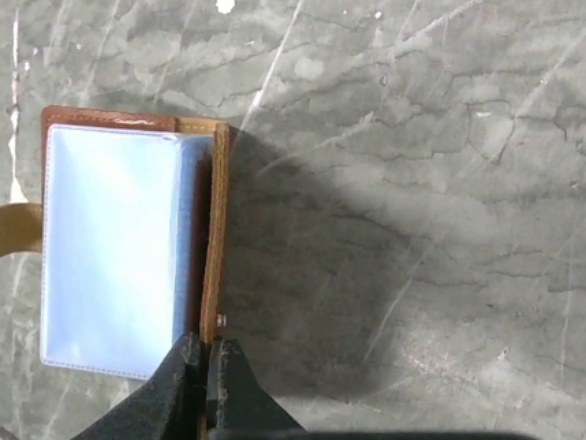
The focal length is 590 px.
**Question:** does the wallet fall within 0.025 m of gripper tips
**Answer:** no

